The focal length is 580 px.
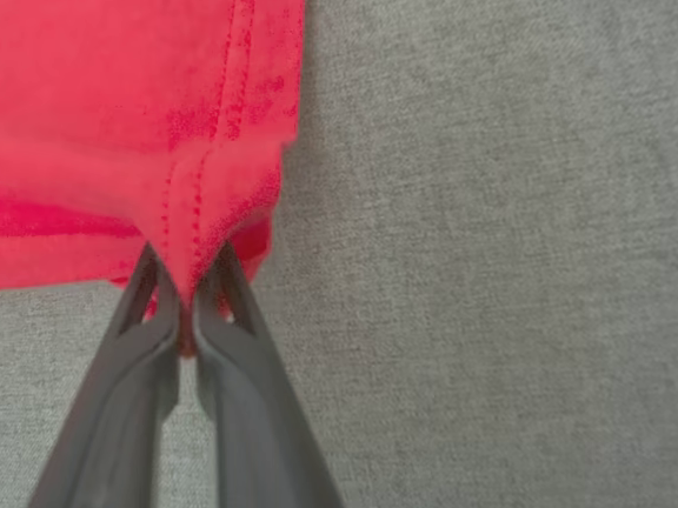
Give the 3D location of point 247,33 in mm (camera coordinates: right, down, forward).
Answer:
(-22, -54, 138)

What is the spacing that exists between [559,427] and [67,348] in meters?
0.120

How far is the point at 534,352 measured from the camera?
0.137 metres

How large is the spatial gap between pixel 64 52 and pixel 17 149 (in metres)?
0.032

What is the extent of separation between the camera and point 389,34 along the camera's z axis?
0.137m

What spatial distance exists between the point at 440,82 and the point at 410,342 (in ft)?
0.193

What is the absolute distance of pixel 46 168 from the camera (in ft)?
0.447

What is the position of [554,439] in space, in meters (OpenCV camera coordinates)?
(0.043, 0.037, 0.136)

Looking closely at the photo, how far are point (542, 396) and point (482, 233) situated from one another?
36 mm

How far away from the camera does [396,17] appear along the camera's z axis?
0.136m

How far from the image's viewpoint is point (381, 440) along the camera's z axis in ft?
0.457

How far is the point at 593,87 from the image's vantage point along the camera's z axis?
131 mm

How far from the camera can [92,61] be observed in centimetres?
14.7

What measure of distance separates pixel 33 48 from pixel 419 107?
0.110m

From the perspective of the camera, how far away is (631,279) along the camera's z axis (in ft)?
0.436

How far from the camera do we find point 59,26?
5.90 inches

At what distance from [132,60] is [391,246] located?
82mm

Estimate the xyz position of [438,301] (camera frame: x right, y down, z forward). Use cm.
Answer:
(2.1, 1.0, 13.9)
